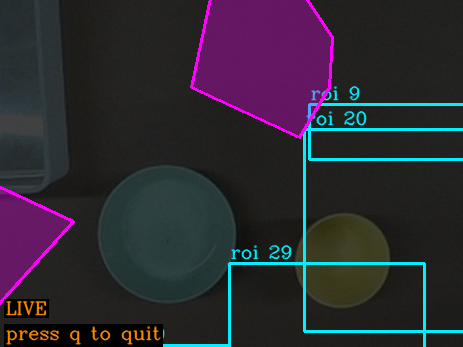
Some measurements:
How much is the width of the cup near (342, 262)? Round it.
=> The cup near (342, 262): about 8 cm.
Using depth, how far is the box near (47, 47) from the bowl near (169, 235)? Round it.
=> Around 19 cm, point to point.
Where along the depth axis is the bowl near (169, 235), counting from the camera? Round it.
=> It's 62 cm away.
